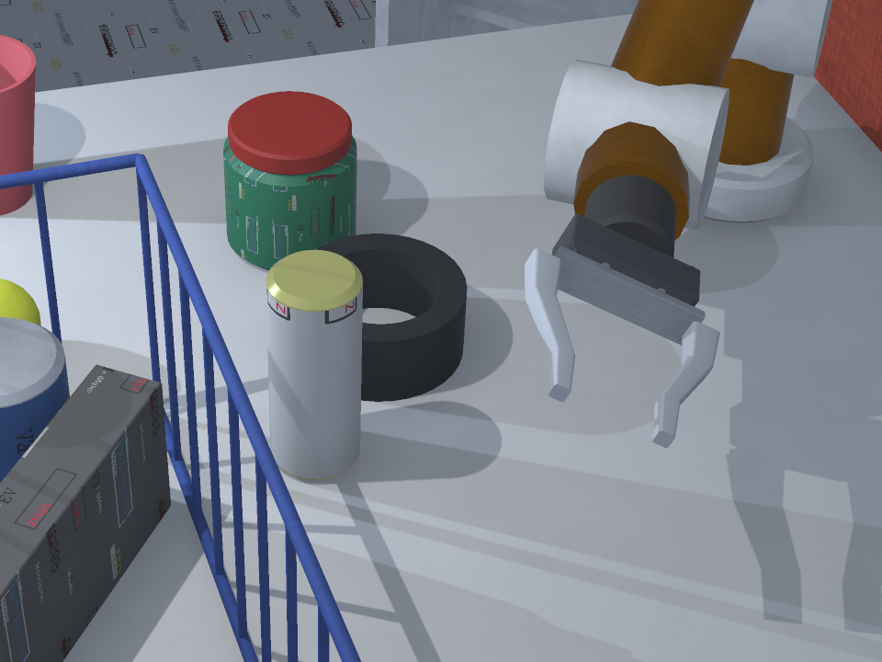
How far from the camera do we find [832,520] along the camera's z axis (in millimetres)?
1058

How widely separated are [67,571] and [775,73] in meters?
0.59

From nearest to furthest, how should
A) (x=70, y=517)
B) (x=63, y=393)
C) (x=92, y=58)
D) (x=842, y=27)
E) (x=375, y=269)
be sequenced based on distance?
(x=70, y=517)
(x=63, y=393)
(x=375, y=269)
(x=842, y=27)
(x=92, y=58)

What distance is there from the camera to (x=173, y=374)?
1.02 meters

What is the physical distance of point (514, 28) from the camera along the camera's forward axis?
2389 millimetres

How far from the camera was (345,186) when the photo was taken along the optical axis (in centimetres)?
119.2

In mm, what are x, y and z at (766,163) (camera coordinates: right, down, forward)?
(229, -118, 1281)

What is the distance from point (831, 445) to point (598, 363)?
15.4 cm

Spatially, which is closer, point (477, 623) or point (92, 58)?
point (477, 623)

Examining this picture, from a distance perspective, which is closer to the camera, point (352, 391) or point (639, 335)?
point (352, 391)

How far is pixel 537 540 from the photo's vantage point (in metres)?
1.04

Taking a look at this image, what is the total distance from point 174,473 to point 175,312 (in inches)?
5.92

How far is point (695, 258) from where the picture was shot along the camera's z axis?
4.098 ft

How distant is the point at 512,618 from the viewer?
990 mm

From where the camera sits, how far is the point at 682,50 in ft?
3.57

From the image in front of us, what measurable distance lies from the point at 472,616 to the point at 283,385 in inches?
6.54

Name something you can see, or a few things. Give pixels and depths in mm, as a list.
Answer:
- can (314, 363): 1005 mm

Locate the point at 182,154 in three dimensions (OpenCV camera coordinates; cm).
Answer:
(-18.7, -12.7, 132.2)
